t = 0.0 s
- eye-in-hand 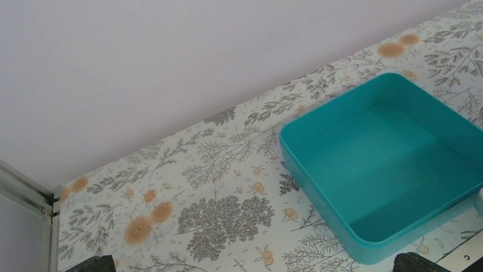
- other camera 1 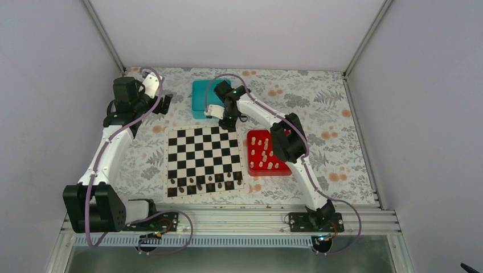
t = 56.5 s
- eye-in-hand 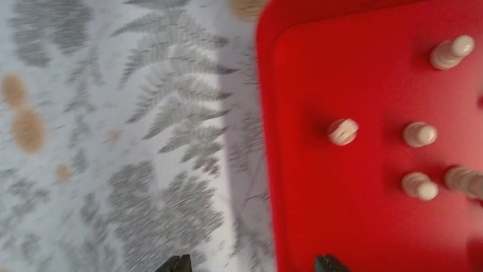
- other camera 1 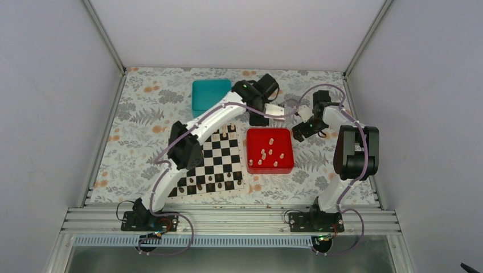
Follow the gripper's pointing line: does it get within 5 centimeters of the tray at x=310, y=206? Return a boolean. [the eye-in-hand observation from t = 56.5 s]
false
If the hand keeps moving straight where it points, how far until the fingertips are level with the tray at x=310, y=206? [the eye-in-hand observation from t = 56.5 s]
about 11.0 centimeters
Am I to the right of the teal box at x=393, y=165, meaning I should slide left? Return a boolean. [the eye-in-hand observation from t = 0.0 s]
false
